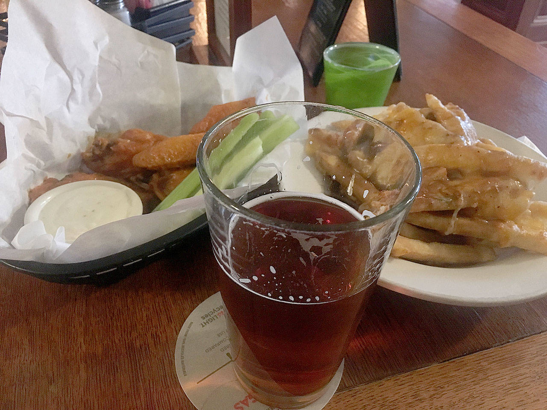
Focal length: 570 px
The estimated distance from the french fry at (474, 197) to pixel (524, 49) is 17.4 inches.
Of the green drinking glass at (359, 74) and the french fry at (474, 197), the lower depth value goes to the french fry.
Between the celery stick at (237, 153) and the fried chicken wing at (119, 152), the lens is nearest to the celery stick.
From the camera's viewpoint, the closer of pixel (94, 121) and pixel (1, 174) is pixel (1, 174).
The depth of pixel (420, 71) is 26.0 inches.
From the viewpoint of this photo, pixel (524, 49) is 28.3 inches away.
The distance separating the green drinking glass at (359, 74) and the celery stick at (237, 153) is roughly 10.0 inches.
